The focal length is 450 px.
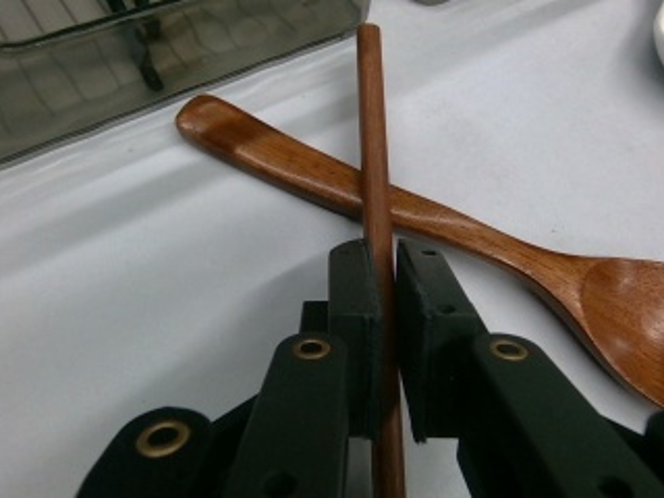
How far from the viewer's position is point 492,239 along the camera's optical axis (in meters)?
0.118

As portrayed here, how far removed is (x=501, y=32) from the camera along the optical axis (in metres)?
0.176

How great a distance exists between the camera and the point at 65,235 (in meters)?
0.117

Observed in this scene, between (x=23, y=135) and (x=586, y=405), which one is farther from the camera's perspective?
(x=23, y=135)

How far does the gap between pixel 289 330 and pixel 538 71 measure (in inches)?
5.37

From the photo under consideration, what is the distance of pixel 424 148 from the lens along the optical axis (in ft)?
0.472

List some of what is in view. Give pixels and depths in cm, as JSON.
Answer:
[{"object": "wooden spoon", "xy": [650, 320], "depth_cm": 11.3}]

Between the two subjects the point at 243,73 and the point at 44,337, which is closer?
the point at 44,337

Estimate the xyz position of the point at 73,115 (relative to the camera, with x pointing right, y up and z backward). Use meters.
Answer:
(-0.069, 0.036, -0.122)

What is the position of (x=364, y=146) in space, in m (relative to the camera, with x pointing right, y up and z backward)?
(0.008, 0.026, -0.115)

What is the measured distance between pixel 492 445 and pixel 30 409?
9.5 cm

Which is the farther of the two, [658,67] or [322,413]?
[658,67]

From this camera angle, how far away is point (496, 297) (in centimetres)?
12.3

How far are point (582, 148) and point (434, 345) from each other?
0.115 meters

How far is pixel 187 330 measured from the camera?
0.358 ft

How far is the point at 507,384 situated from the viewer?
0.061 metres

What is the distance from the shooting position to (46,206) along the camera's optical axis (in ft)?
0.393

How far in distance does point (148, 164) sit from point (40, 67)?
34 mm
